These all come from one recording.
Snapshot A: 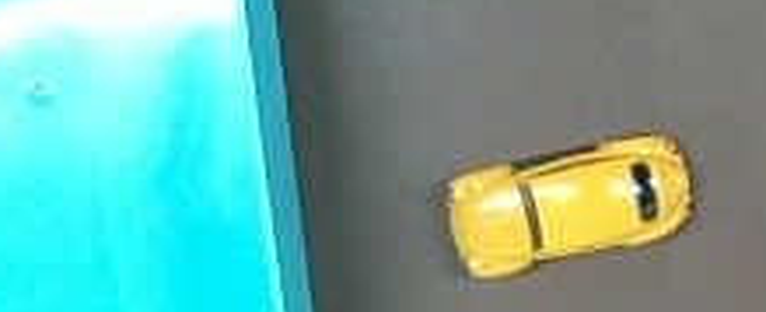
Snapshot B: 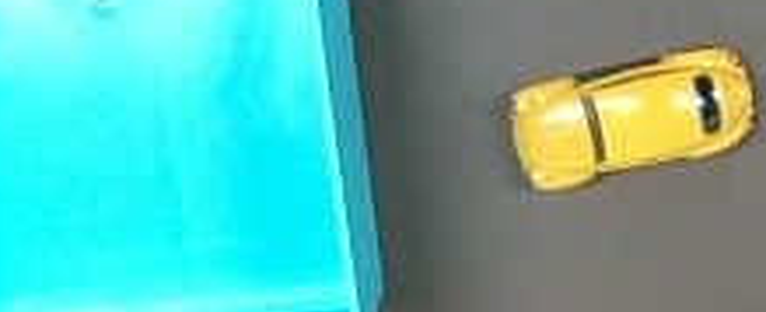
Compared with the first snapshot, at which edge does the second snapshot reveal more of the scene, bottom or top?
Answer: Bottom.
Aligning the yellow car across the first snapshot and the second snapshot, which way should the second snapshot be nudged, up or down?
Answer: Down.
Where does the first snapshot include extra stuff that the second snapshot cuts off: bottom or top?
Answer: Top.
